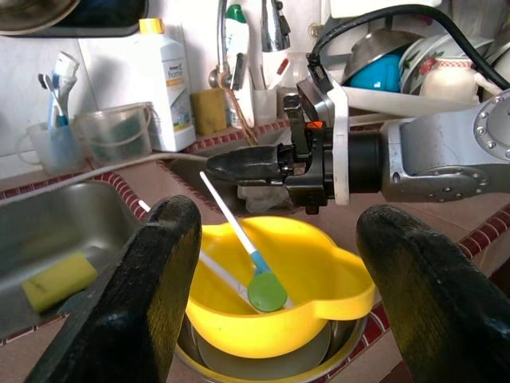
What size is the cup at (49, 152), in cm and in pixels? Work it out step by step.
Actual span ≈ 9.3 cm
Edges: (40, 123), (57, 174)
Span in pixels = √((57 - 40)² + (174 - 123)²) = 54 px
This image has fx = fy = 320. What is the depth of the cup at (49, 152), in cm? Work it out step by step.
Depth = focal length × actual span / span in pixels = 320 × 9.3 / 54 = 55.1 cm
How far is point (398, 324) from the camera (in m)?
0.079
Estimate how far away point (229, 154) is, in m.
0.272
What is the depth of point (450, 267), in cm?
6.4
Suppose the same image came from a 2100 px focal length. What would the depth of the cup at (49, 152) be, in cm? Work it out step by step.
Depth = focal length × actual span / span in pixels = 2100 × 9.3 / 54 = 361.7 cm
